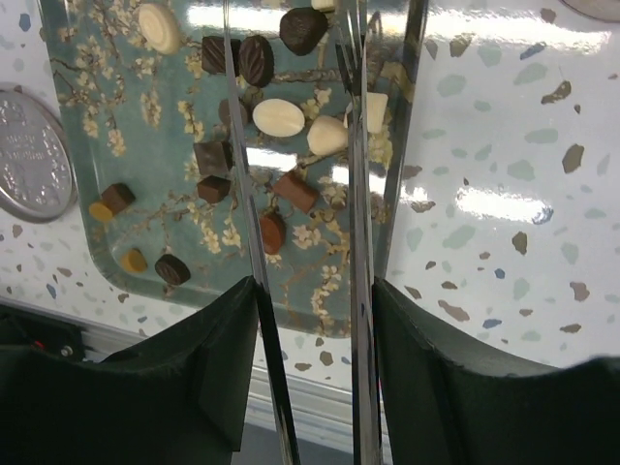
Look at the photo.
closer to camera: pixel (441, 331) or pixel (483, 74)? pixel (441, 331)
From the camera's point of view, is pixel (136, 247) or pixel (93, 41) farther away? pixel (136, 247)
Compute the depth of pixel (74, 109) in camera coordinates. 13.6in
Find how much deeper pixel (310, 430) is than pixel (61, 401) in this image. 15.8in
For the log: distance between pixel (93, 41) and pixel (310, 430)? 17.7in
